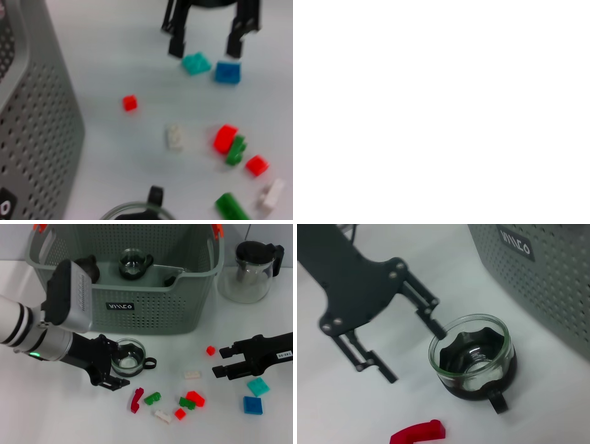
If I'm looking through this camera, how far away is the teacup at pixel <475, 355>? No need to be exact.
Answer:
38 cm
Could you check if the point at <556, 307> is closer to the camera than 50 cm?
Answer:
yes
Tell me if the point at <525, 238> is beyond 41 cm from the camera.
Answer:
no
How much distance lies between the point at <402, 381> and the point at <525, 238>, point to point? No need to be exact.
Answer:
20 cm
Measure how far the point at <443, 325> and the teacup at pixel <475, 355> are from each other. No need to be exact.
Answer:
8 cm
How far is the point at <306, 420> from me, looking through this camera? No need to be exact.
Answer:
42 cm
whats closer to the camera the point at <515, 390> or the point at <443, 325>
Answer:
the point at <515, 390>
